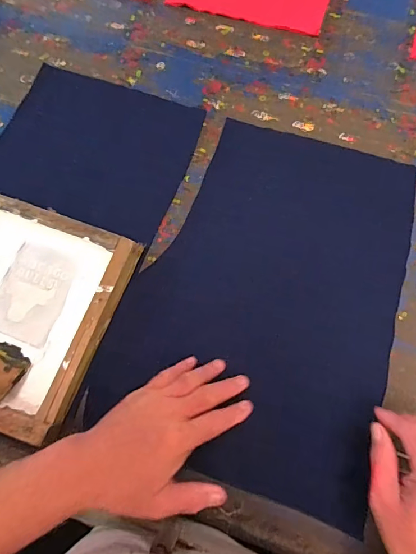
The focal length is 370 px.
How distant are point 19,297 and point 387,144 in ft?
1.922

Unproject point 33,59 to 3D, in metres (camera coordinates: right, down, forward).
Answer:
(-0.308, -0.387, 0.635)

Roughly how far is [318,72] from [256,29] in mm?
147

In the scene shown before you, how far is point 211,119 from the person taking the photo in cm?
58.3

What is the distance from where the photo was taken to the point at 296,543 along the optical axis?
47.9cm

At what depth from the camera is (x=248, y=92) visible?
59.4 centimetres

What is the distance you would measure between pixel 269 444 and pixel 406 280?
0.278 metres

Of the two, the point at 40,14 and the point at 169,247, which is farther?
the point at 40,14

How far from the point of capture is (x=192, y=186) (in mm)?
559

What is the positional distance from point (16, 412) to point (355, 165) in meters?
0.557

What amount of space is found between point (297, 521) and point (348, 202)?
1.362ft

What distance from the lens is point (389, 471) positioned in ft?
1.195

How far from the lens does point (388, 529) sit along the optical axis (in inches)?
13.45

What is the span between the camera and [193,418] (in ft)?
1.348

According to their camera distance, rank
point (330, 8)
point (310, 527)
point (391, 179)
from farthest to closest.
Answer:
point (330, 8), point (391, 179), point (310, 527)

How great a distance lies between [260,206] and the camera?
0.562 m

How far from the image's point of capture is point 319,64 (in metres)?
0.595

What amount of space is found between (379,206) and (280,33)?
0.373 m

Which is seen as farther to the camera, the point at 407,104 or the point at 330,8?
the point at 330,8

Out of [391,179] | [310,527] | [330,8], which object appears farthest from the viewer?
[330,8]

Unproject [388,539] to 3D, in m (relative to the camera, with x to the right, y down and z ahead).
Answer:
(0.155, 0.221, 0.342)

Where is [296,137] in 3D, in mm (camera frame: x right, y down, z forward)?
(144, -227, 572)

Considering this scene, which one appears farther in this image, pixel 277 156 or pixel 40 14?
pixel 40 14
